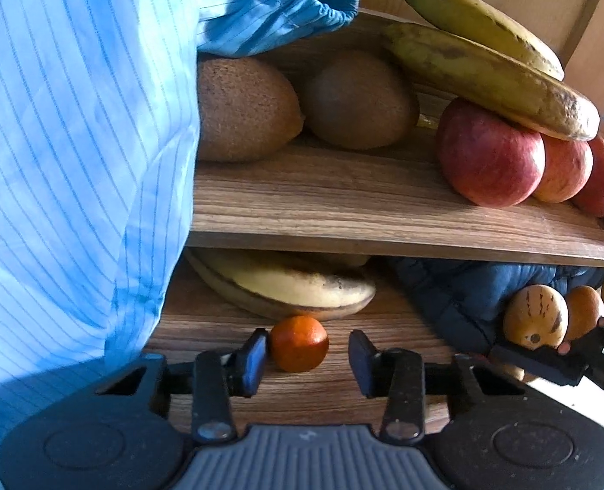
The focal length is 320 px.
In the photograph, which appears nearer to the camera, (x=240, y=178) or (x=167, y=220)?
(x=167, y=220)

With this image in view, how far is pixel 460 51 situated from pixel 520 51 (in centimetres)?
3.8

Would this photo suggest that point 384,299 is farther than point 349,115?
Yes

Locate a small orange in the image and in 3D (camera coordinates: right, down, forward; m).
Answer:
(299, 343), at (-0.001, 0.046, 0.146)

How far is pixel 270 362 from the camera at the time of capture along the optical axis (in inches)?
6.31

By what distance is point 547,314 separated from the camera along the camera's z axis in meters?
0.155

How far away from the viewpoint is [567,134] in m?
0.109

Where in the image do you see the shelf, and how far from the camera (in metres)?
[349,211], 0.141 metres

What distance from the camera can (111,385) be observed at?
71mm

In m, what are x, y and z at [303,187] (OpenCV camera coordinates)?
(0.001, -0.026, 0.145)

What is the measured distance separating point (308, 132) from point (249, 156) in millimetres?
44

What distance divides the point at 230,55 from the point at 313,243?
8.9 centimetres

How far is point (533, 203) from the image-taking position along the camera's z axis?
0.589 feet

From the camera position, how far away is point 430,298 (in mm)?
185

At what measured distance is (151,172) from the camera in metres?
0.090

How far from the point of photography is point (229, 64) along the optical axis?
0.117m

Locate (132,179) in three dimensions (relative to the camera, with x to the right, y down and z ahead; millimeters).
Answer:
(-46, -18, 77)

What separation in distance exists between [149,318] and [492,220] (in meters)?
0.191

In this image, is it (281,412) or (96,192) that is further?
(281,412)
